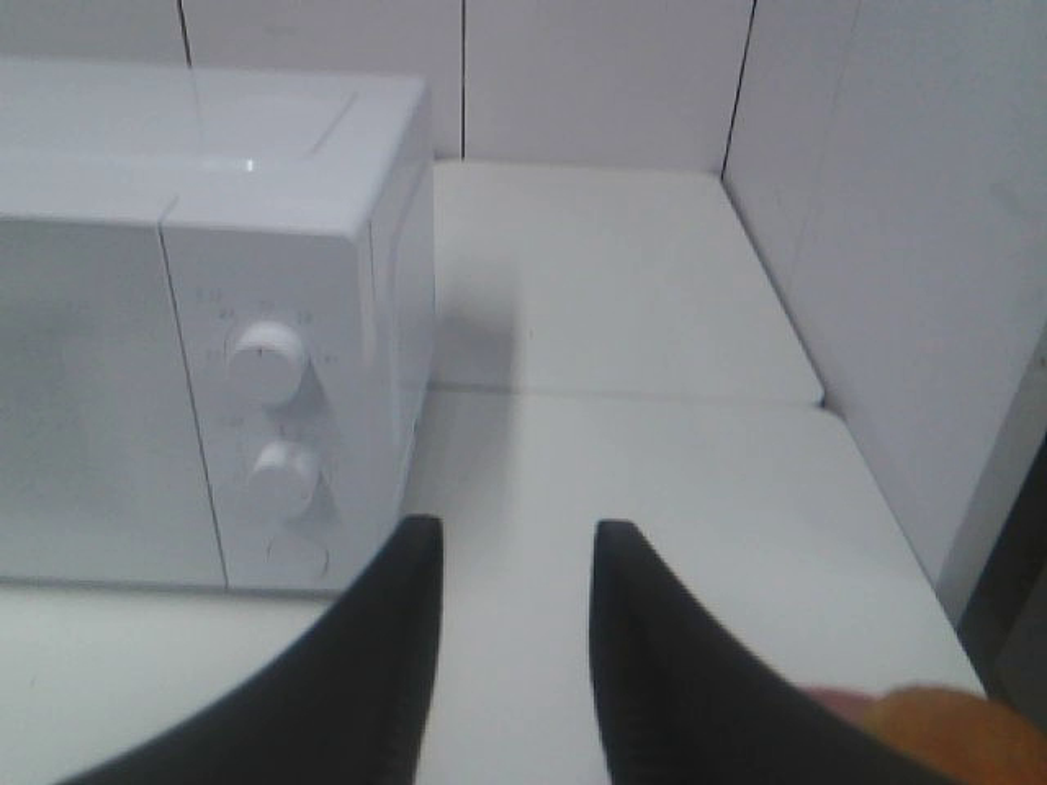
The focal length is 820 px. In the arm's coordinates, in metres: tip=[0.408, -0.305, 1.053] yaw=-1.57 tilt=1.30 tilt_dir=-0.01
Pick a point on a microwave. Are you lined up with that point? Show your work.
Microwave: at (195, 329)
Going straight down, the gripper lands: below the picture
Gap right in the picture ≈ -0.130 m
Gap up in the picture ≈ 0.215 m
Picture right, in the arm's axes = (cos(yaw), sin(yaw)) = (cos(-1.57), sin(-1.57)) = (0.001, -1.000)
Picture up, in the arm's axes = (-sin(yaw), cos(yaw)) = (1.000, 0.001)
Move = gap right × picture right + gap up × picture up = -0.130 × (0.001, -1.000) + 0.215 × (1.000, 0.001) = (0.215, 0.130) m
New position = tip + move = (0.408, -0.305) + (0.215, 0.130) = (0.623, -0.175) m
Distance to move = √(0.215² + 0.130²) = 0.251 m
Lined up (within 0.02 m)? 0.251 ≥ 0.02, so no
